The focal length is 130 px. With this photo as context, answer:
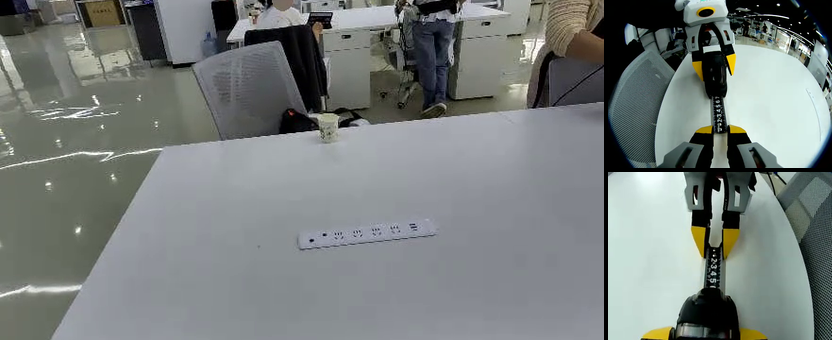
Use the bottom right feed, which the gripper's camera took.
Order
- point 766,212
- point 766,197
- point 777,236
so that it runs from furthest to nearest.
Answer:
point 766,197
point 766,212
point 777,236

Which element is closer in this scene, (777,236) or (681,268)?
(681,268)

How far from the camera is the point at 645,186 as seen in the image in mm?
369

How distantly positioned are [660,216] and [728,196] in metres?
0.177

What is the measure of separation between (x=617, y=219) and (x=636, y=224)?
98 millimetres

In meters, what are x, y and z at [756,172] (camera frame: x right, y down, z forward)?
(0.148, -0.325, 0.415)

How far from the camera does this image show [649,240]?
21.9 centimetres

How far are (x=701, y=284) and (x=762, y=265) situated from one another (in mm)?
98

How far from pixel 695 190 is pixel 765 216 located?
16.6cm

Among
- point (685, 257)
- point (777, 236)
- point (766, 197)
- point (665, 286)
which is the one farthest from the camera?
point (766, 197)

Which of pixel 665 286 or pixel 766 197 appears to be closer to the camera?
pixel 665 286

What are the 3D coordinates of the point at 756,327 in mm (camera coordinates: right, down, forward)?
(49, 91, 146)

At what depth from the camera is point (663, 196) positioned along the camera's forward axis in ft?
1.013

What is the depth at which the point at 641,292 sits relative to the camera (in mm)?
164

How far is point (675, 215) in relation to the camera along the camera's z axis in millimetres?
258

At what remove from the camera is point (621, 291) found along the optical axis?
0.161 meters

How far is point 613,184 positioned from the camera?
48.5 cm

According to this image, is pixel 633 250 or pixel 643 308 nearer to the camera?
pixel 643 308

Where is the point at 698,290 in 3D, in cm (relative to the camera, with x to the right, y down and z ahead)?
(-2.9, 4.7, 17.2)

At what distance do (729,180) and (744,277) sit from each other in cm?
13.5

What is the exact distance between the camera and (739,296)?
0.168 m

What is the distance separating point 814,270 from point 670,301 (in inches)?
10.47

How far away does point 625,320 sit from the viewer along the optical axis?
0.136 meters
